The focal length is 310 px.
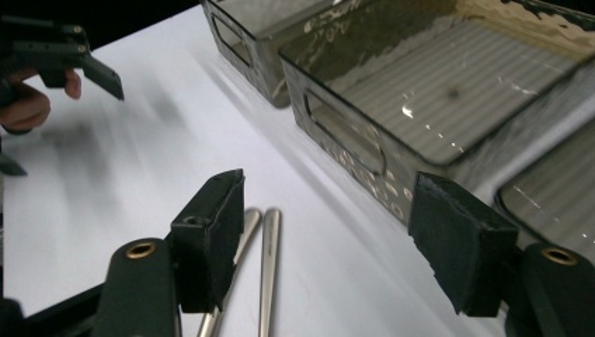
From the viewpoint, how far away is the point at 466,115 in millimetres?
260

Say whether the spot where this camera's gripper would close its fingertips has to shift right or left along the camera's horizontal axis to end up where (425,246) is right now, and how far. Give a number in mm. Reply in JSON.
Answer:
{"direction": "right", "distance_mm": 30}

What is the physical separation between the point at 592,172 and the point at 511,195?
0.059m

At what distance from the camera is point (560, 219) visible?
0.195 meters

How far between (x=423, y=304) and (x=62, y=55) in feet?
1.072

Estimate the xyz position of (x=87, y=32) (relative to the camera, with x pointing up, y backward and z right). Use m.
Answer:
(0.215, -0.480, -0.332)

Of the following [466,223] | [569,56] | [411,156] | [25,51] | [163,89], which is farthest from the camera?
[163,89]

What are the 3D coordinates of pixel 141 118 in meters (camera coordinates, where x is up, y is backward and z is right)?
(0.055, -0.335, -0.172)

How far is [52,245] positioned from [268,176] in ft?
0.622

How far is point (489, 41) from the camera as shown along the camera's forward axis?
31.4 centimetres

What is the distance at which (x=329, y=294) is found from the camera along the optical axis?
0.191 meters

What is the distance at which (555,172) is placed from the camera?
0.214 meters

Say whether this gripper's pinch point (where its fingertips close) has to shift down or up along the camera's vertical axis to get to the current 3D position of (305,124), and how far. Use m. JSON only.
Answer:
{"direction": "up", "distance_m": 0.045}

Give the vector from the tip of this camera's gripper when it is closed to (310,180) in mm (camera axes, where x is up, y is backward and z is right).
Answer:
(-3, -133, 2)

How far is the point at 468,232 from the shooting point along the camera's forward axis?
0.235 feet

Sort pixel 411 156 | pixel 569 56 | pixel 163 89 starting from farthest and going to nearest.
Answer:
pixel 163 89 > pixel 569 56 > pixel 411 156

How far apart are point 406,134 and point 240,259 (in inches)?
6.58

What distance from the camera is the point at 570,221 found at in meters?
0.193

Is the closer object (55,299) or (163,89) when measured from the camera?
(55,299)

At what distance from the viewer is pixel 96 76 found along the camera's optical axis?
0.857ft

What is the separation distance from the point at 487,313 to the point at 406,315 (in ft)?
0.386

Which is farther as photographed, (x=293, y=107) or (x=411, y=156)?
(x=293, y=107)

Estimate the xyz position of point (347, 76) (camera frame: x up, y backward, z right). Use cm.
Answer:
(9.2, -30.5, 5.0)

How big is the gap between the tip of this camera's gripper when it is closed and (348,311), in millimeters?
109

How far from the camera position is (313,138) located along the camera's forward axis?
0.266 m

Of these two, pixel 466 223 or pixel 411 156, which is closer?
pixel 466 223

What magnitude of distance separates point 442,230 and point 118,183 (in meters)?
0.288
